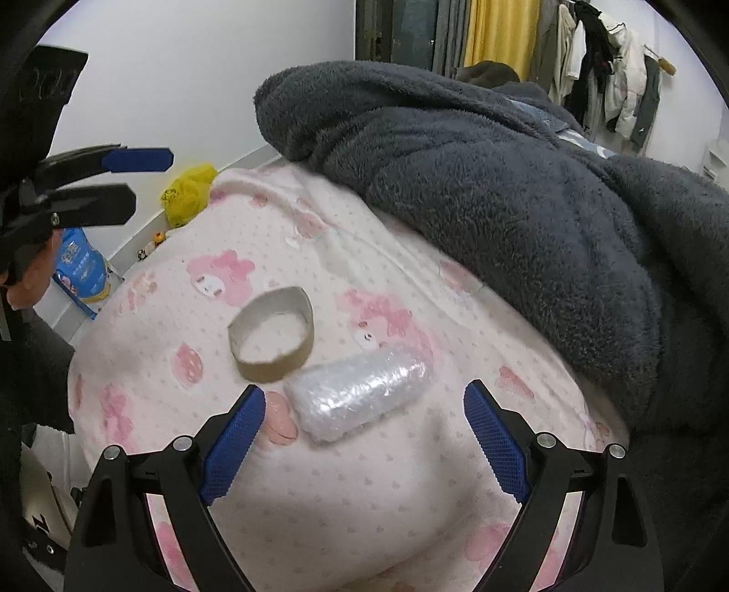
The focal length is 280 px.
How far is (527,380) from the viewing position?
15.2 cm

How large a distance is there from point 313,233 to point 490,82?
915mm

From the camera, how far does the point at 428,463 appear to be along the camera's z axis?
0.395 ft

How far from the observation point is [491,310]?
0.19 meters

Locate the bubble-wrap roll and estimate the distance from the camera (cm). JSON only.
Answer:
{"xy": [359, 391], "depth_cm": 12.3}

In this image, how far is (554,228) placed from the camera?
149mm

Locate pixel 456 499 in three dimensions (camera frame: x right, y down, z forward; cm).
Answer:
(4.4, 9.2, 10.6)

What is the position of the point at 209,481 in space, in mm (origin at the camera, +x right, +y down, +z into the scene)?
(-44, 49, 59)

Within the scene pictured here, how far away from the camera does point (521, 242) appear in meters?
0.16

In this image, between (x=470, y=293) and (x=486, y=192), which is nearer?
(x=486, y=192)

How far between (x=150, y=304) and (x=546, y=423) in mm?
287

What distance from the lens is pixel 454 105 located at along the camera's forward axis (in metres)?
0.24

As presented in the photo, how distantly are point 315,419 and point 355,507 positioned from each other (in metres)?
0.05

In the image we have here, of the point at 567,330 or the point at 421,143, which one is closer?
the point at 567,330

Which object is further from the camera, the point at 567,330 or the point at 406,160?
the point at 406,160

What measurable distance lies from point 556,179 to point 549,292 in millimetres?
101

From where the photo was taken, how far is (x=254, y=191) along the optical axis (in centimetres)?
26.6

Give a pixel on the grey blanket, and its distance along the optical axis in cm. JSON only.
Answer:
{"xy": [501, 181], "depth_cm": 17.2}

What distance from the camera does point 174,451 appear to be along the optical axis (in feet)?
0.20
